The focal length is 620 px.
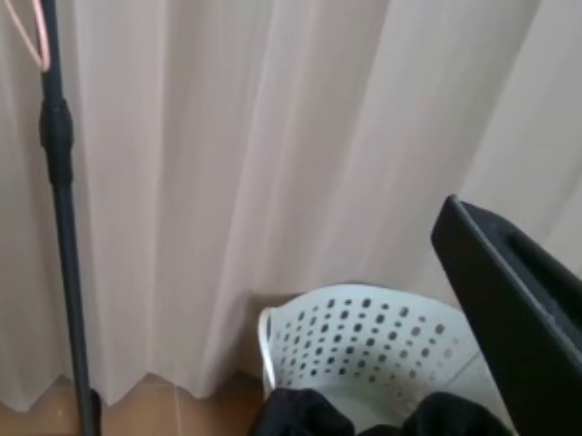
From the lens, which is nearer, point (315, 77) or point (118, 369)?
point (315, 77)

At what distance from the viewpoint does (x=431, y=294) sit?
121.0 centimetres

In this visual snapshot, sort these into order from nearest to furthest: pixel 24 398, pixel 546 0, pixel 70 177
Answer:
pixel 70 177
pixel 546 0
pixel 24 398

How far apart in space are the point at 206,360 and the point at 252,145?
1.666 feet

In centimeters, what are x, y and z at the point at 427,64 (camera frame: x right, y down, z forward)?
(17.1, -19.7, 87.3)

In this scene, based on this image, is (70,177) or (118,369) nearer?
(70,177)

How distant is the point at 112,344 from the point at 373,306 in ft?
1.618

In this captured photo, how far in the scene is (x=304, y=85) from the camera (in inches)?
34.92

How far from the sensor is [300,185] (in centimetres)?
100.7

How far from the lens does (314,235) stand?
1.059 meters

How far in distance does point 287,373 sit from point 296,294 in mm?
179

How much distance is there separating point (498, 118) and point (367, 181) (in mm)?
194

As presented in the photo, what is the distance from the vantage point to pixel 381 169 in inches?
39.09

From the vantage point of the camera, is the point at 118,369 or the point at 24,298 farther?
the point at 118,369

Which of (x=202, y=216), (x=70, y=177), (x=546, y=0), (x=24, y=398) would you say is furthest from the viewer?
(x=24, y=398)

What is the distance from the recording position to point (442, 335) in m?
1.213

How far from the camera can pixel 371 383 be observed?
1.335m

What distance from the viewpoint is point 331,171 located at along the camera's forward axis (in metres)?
0.970

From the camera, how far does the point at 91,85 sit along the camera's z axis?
0.747 m

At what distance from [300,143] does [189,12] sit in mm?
264

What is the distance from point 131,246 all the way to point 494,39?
59.3cm

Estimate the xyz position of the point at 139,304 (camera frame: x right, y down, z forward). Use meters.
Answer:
(-0.276, 0.159, 1.124)

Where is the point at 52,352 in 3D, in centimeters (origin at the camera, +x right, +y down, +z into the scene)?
(-46.5, 26.5, 117.1)
